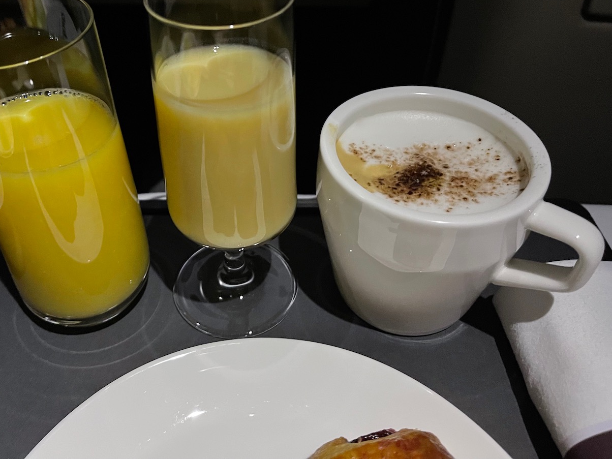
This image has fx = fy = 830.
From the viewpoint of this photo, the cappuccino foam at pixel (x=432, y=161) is 32.0 cm away.
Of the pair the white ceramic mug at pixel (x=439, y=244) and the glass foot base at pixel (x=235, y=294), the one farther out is the glass foot base.
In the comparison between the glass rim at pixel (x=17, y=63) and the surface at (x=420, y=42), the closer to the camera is the glass rim at pixel (x=17, y=63).
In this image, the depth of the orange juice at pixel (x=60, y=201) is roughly 30.6 cm.
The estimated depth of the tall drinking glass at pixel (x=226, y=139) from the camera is 29.6 cm.
